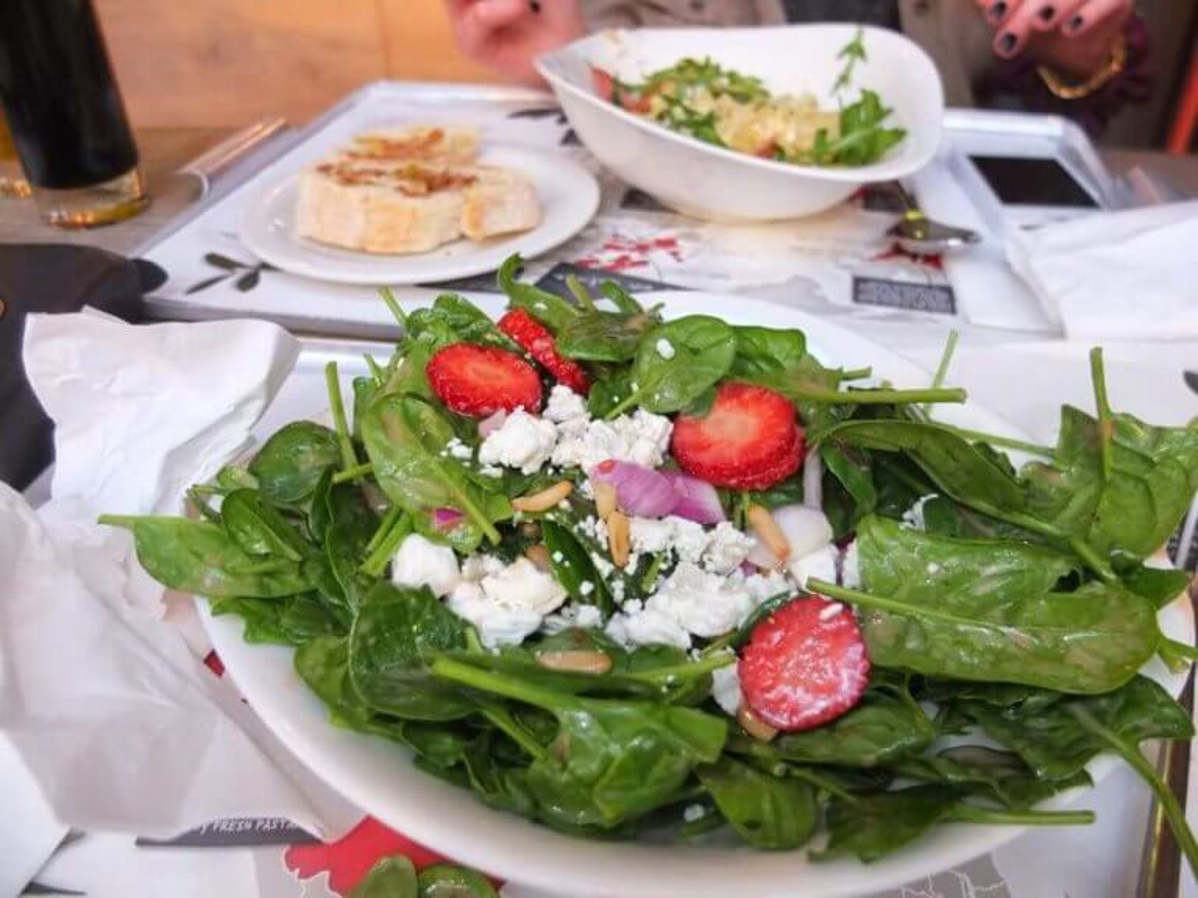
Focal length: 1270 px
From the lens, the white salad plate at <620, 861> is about 0.368 meters away.
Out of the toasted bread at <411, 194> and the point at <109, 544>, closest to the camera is the point at <109, 544>.
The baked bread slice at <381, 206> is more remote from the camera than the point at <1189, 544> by 0.169 meters.
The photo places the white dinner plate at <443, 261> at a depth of 0.644 meters.
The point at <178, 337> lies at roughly 0.508 meters from the camera.
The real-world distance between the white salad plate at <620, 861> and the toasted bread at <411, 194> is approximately 0.406 meters.
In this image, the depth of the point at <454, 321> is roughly 0.481 meters.
